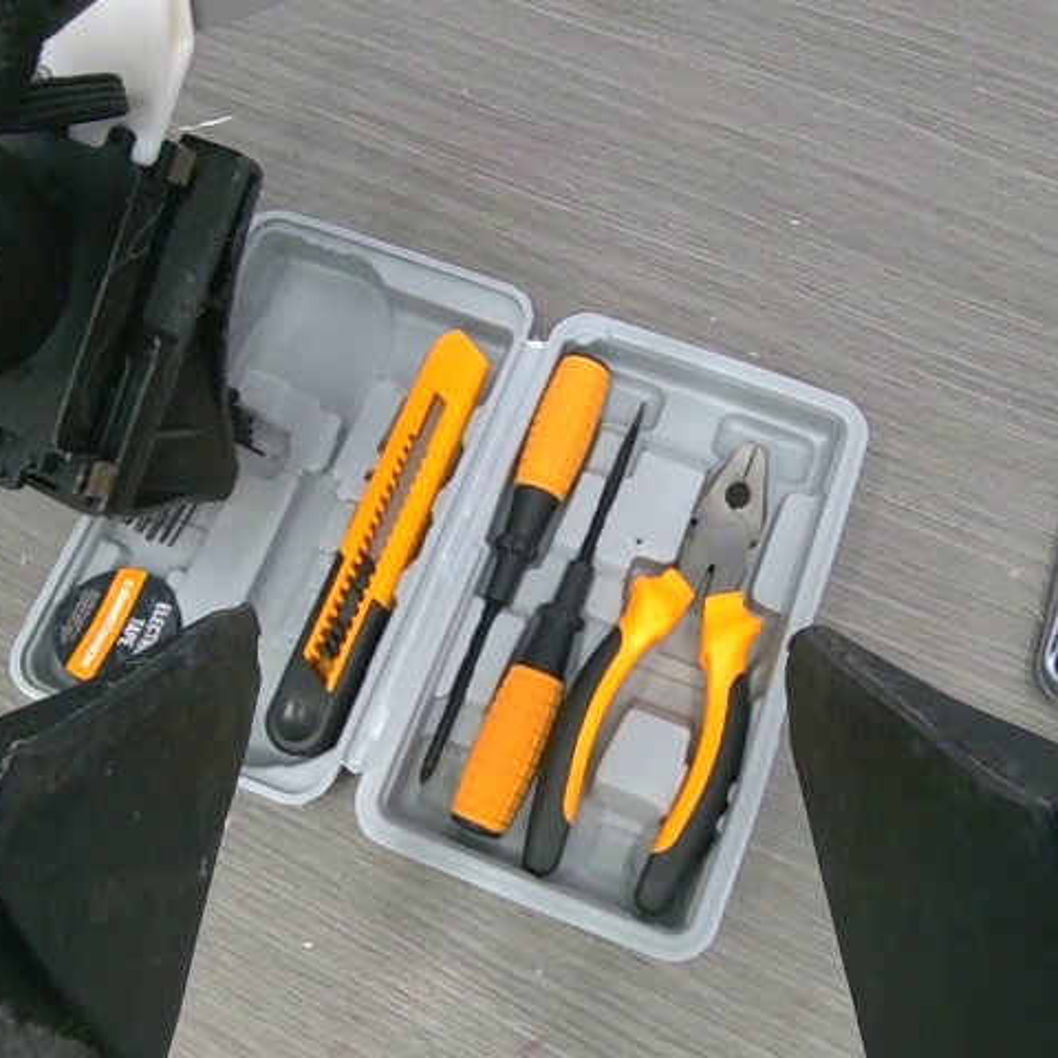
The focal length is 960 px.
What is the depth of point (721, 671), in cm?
31.3
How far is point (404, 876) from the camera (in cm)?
32.0
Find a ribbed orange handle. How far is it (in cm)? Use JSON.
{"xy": [501, 765], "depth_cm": 30.6}
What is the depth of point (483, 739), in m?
0.310
